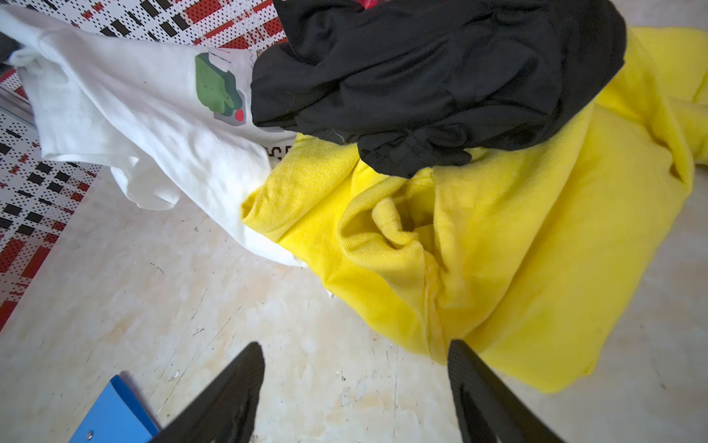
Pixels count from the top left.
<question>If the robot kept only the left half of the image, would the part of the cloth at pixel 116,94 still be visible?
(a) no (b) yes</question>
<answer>(b) yes</answer>
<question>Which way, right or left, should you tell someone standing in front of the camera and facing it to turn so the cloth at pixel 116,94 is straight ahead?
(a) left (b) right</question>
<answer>(b) right</answer>
